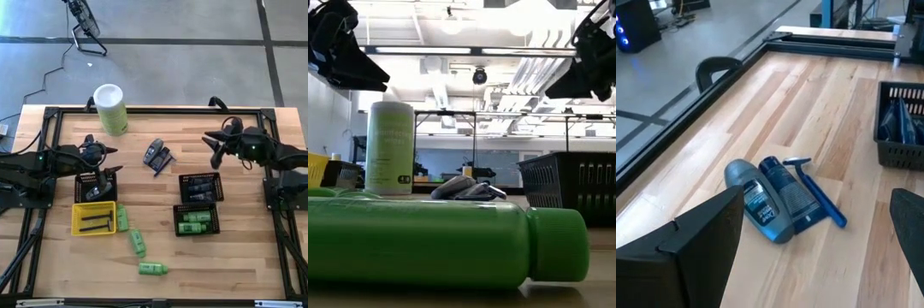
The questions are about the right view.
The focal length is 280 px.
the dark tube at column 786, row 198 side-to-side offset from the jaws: Left: 18 mm.
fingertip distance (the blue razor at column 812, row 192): 233 mm.
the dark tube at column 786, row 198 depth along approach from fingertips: 190 mm.
